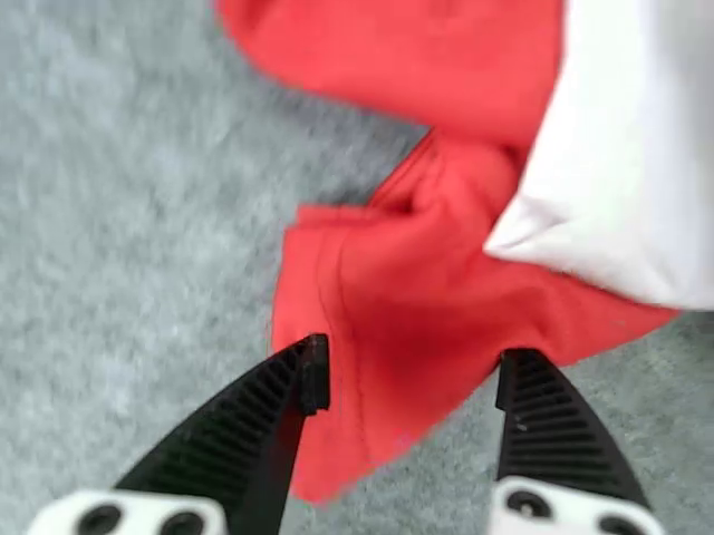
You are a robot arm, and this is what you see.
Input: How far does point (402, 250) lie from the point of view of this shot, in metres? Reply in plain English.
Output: Point (402, 250) appears at a camera distance of 0.111 metres.
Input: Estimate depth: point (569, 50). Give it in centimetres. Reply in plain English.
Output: The distance between the lens and point (569, 50) is 10.3 centimetres.
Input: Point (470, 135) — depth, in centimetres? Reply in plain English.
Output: Seen from the camera, point (470, 135) lies at a depth of 10.7 centimetres.
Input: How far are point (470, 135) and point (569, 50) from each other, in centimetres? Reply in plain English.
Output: The direct distance between point (470, 135) and point (569, 50) works out to 2.5 centimetres.
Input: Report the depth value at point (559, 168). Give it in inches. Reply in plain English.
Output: From the viewpoint of this photo, point (559, 168) is 4.2 inches away.
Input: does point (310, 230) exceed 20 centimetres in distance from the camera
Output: No.
